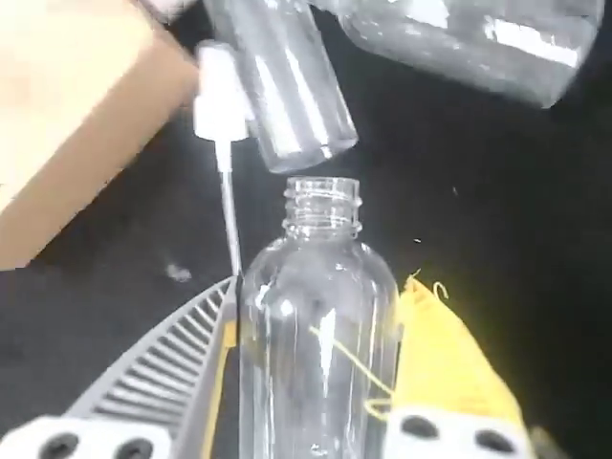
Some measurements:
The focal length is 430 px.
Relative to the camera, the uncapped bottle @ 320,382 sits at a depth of 10.6 centimeters.
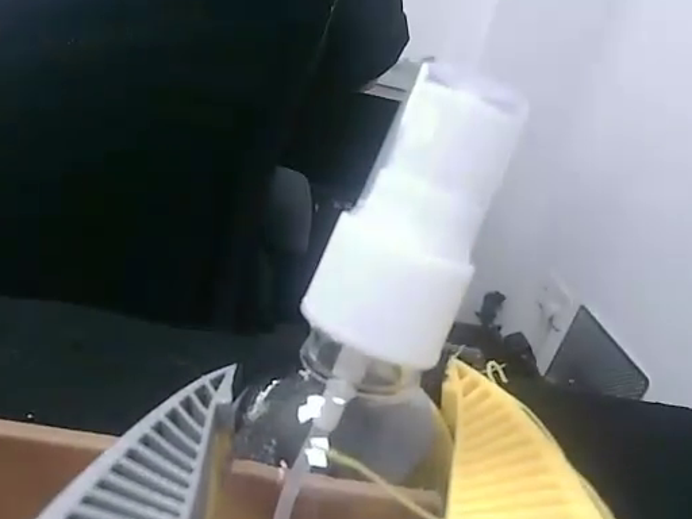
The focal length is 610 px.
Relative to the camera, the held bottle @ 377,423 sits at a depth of 10.0 centimeters.
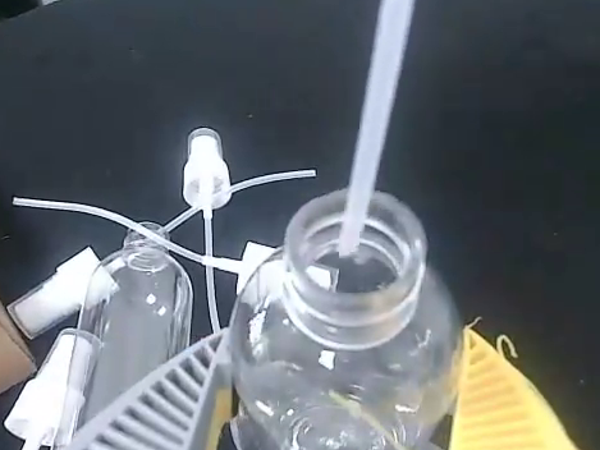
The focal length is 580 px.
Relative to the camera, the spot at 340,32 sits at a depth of 41.2 centimeters.
